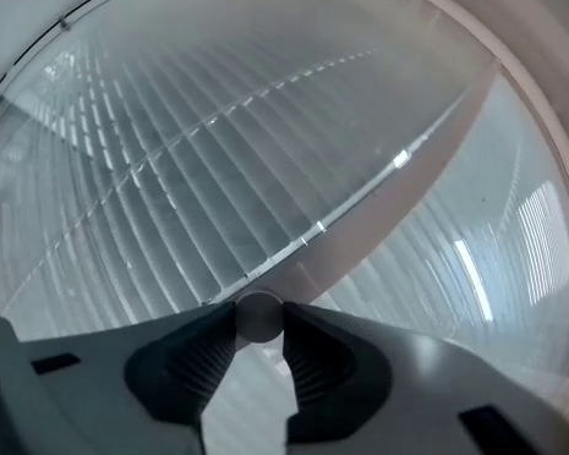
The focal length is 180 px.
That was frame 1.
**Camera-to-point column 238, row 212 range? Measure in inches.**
around 5.9 inches

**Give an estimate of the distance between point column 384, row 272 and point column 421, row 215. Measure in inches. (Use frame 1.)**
around 2.8 inches

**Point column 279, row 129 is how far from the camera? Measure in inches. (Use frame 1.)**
around 6.5 inches

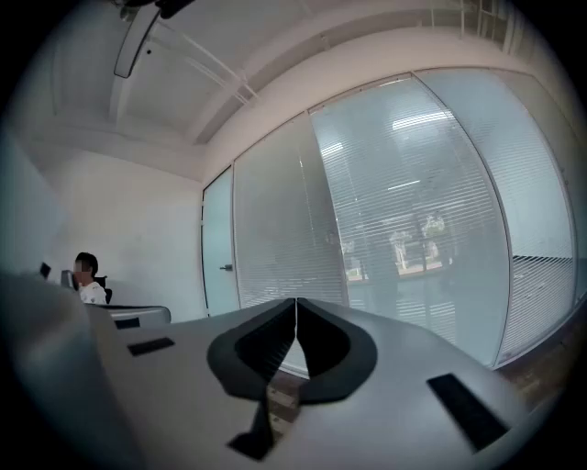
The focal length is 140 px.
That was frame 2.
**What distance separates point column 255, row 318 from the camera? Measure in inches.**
around 3.0 inches

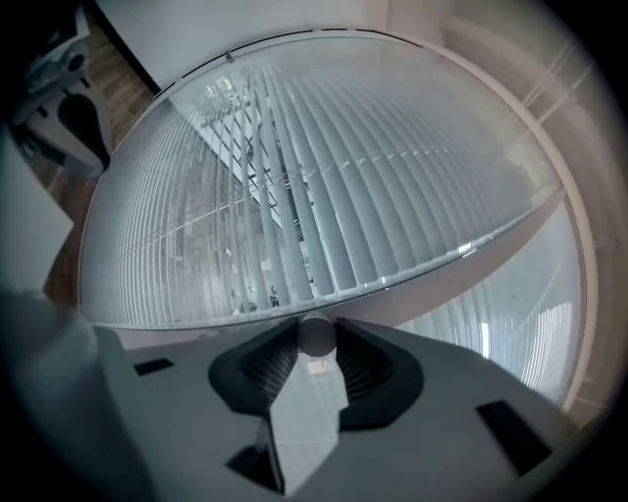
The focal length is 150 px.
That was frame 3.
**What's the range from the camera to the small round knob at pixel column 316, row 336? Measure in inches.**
around 4.1 inches

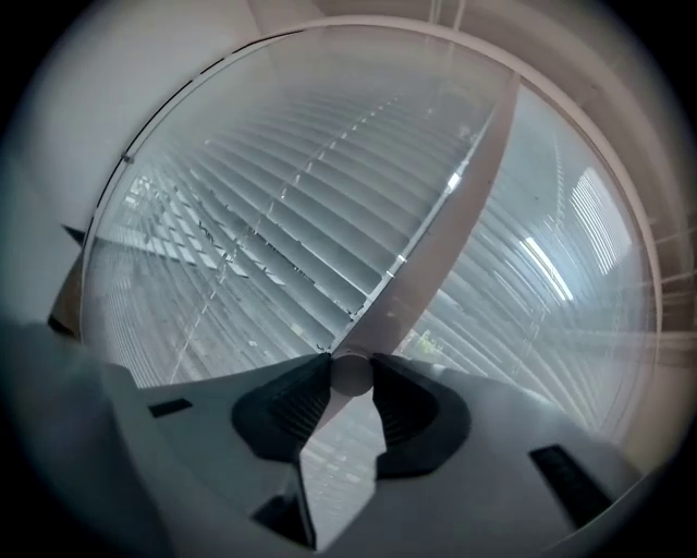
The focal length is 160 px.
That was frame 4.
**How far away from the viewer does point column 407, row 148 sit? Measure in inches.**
around 6.4 inches

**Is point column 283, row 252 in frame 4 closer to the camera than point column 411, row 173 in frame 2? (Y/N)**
Y

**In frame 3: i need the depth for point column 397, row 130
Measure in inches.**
around 7.1 inches

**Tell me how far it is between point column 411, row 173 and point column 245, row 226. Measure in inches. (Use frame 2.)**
around 62.8 inches

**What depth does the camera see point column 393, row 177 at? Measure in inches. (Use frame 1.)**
around 5.4 inches

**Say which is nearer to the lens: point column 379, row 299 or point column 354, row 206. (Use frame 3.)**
point column 379, row 299

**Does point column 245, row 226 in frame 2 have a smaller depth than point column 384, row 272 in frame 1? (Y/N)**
N

